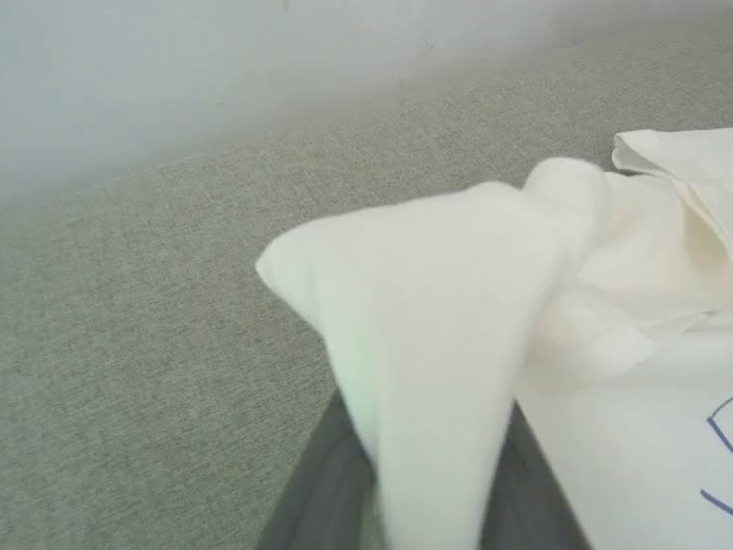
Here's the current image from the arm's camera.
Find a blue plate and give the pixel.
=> There isn't a blue plate in this view.
Point to the pale wall.
=> (110, 41)
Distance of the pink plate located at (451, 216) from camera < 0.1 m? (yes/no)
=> I don't see the pink plate anywhere in the frame.
